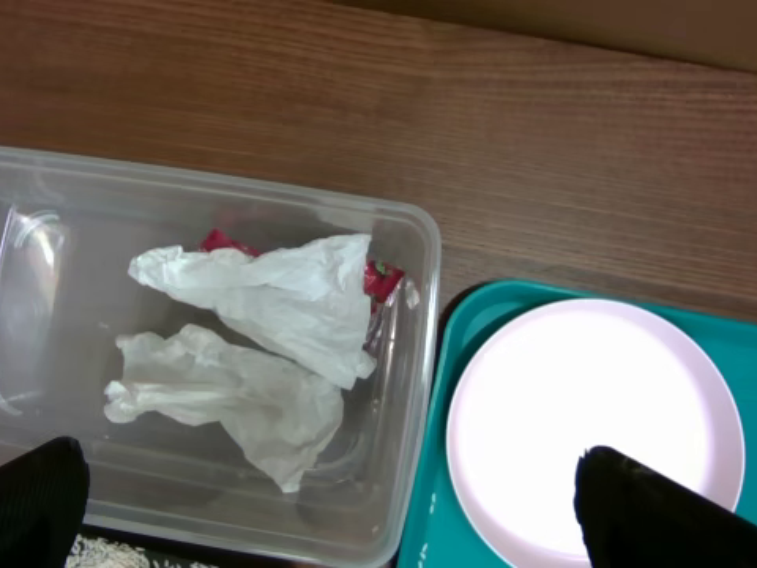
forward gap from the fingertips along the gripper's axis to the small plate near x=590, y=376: 0.21 meters
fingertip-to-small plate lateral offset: 0.17 meters to the right
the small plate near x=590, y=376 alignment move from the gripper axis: 0.17 meters to the right and 0.13 meters down
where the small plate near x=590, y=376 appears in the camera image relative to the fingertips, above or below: above
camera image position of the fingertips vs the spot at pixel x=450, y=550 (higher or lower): higher
